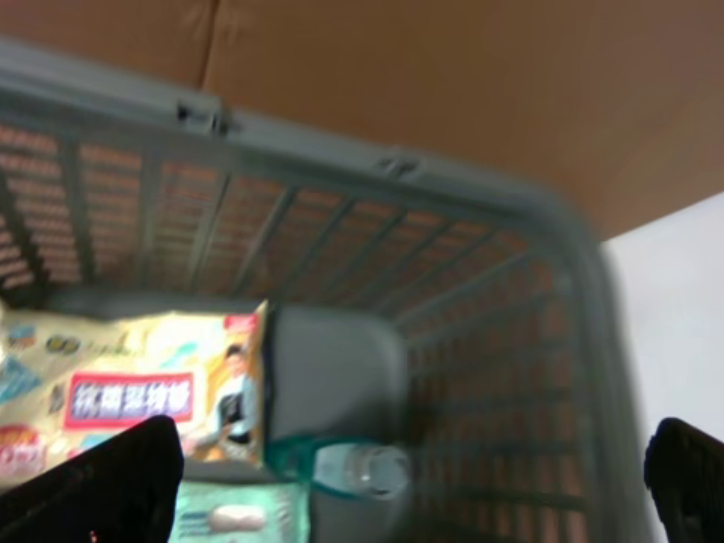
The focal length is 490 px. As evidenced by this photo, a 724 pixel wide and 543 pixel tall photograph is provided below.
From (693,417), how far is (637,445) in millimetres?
372

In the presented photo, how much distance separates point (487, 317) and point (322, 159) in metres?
0.21

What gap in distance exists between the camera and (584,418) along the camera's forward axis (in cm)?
31.0

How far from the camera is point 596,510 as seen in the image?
29.1 centimetres

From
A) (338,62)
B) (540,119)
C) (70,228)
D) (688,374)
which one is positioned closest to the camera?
(70,228)

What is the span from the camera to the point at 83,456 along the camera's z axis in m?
0.08

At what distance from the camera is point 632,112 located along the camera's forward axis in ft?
1.44

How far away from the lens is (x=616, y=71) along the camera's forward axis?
39.3 centimetres

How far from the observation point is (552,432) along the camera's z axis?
13.01 inches

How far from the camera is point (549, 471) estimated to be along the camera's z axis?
0.33m

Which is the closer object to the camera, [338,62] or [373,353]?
[338,62]

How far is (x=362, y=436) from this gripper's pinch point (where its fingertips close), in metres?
0.40

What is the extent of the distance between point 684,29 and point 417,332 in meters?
0.34

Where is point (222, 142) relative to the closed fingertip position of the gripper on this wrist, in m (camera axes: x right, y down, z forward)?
(-0.078, -0.098, 0.158)

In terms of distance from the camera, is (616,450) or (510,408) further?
(510,408)

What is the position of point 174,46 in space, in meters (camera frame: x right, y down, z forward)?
(-0.151, -0.182, 0.411)

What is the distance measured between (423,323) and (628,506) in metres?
0.24

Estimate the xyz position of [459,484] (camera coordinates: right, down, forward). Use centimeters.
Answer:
(8.3, 18.1, 40.7)

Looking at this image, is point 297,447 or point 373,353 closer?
point 297,447

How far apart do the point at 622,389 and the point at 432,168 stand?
0.616 ft

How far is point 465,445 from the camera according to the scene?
40.8cm

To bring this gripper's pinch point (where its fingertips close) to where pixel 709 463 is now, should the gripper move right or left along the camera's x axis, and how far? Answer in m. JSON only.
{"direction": "right", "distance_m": 0.045}

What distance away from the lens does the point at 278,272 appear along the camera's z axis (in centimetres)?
39.8

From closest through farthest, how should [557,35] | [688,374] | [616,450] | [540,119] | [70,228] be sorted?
[616,450] < [70,228] < [557,35] < [540,119] < [688,374]

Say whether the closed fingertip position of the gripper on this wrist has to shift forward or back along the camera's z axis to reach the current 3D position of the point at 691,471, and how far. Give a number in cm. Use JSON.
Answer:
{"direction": "back", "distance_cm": 2.0}

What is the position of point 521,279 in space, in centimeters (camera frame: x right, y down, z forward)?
(12.3, 0.6, 36.7)

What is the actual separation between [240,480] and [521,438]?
0.24 metres
